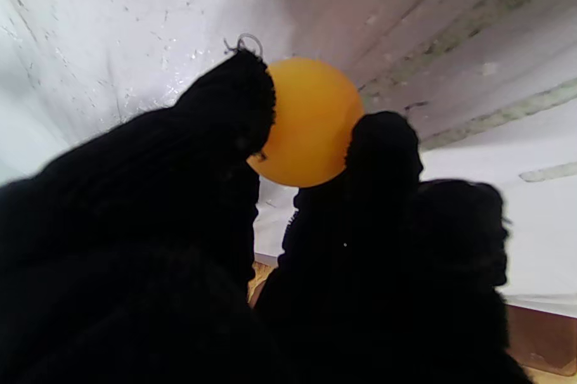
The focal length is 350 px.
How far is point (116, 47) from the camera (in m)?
0.180
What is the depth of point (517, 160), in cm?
14.5
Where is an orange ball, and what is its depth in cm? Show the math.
Pixel: (319, 107)
Edges: (295, 185), (321, 62)
Size in pixels = √((321 − 295)² + (185 − 62)²) = 126 px
Physical size ≈ 4.2 cm
Depth = focal length × physical size / size in pixels = 350 × 4.2 / 126 = 11.7 cm
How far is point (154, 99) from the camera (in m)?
0.215
